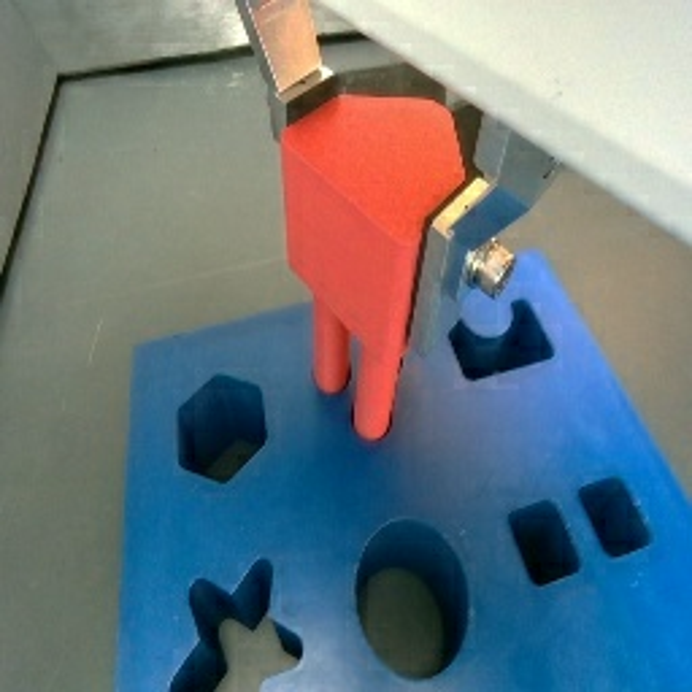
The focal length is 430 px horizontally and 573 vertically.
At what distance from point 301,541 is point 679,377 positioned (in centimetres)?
25.5

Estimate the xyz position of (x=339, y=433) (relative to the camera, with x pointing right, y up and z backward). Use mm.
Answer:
(1, -29, -190)

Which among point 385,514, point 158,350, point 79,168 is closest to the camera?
point 385,514

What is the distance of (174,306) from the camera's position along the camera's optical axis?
0.958ft

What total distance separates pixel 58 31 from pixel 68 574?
42.1 centimetres

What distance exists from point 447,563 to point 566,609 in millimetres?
44

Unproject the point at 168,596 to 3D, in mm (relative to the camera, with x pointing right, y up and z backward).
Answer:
(-63, -70, -158)

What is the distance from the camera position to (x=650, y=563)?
0.163 meters

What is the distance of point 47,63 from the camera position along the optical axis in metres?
0.422

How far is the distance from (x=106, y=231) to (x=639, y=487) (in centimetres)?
36.2

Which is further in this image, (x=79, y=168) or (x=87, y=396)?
(x=79, y=168)

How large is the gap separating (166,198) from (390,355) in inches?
10.76

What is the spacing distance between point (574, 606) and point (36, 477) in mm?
268

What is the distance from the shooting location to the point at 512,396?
199mm

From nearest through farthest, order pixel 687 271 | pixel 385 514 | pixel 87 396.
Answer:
pixel 385 514 → pixel 87 396 → pixel 687 271

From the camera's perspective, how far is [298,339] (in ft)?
0.705

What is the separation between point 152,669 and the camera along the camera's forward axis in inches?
5.78

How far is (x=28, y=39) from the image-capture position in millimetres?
412

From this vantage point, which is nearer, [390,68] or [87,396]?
[87,396]

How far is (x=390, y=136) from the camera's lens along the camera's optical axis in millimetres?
140

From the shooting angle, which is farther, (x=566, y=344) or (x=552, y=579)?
(x=566, y=344)

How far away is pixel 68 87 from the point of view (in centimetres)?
43.2

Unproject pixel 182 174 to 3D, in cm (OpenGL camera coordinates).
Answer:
(-13.4, 11.3, -36.3)
